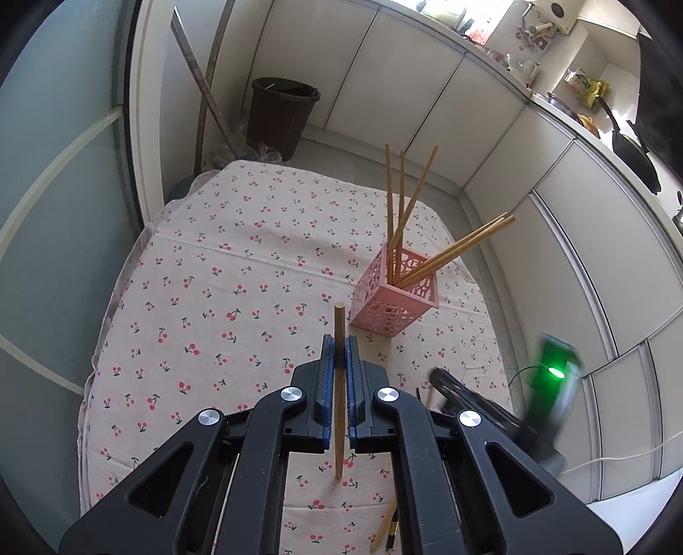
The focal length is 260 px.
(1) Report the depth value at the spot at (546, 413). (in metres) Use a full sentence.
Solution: In this image, the depth of the spot at (546, 413) is roughly 0.117m.
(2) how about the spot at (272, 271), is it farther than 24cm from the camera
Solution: yes
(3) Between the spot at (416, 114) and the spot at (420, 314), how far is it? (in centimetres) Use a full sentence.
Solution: The actual distance between the spot at (420, 314) and the spot at (416, 114) is close to 106.8cm.
